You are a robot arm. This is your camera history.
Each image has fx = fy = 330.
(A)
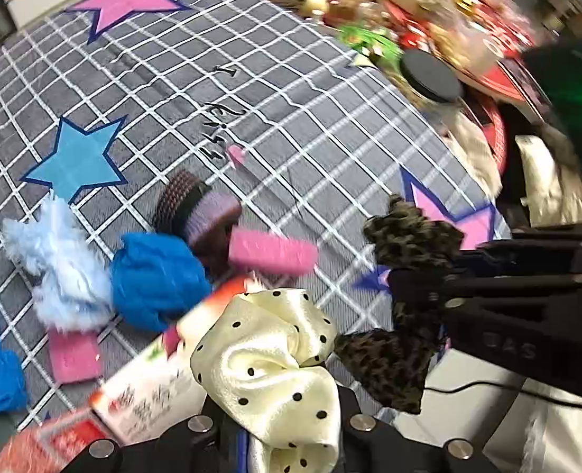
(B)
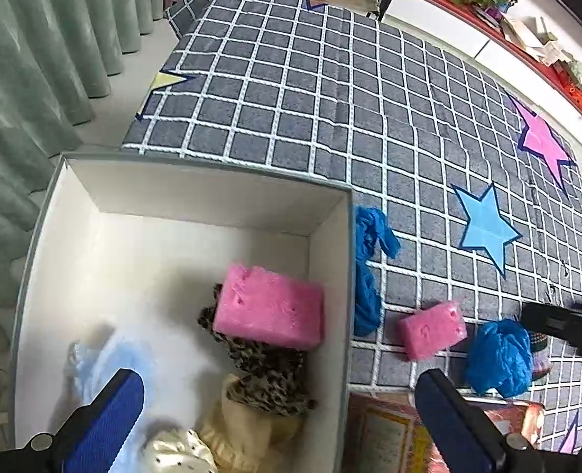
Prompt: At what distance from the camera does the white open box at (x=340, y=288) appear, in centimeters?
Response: 20.5 centimetres

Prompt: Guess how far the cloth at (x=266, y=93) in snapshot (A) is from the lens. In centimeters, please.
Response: 34.9 centimetres

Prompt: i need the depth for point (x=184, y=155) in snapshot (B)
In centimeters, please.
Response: 30.2 centimetres

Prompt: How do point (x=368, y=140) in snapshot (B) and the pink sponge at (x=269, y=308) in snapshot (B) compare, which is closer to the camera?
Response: the pink sponge at (x=269, y=308) in snapshot (B)

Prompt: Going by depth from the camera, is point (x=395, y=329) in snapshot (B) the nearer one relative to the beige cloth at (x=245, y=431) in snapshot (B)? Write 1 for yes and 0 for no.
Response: 0

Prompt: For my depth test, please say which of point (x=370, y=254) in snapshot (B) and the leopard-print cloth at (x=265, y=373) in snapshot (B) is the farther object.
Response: point (x=370, y=254) in snapshot (B)

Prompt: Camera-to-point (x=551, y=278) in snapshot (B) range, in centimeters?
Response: 37.6 centimetres

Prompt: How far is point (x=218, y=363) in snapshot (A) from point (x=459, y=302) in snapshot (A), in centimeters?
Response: 9.8 centimetres

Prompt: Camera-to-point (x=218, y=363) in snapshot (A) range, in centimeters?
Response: 7.9 centimetres

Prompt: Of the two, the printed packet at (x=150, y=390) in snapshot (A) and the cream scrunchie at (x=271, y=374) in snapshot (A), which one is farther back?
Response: the printed packet

